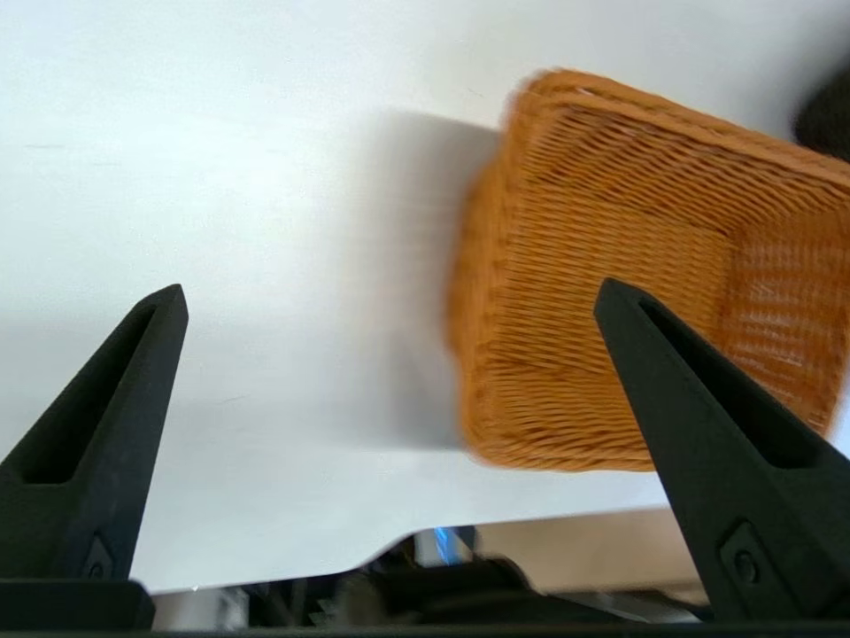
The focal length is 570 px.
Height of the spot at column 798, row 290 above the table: 71 mm.
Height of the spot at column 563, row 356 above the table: 18 mm.
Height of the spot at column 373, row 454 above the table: 0 mm.
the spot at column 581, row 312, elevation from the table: 17 mm.
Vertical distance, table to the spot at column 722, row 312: 24 mm.
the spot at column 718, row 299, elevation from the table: 23 mm.
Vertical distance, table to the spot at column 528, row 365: 17 mm.
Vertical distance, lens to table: 320 mm.
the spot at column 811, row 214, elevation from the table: 71 mm.
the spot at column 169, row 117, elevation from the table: 0 mm.
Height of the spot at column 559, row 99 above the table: 91 mm.
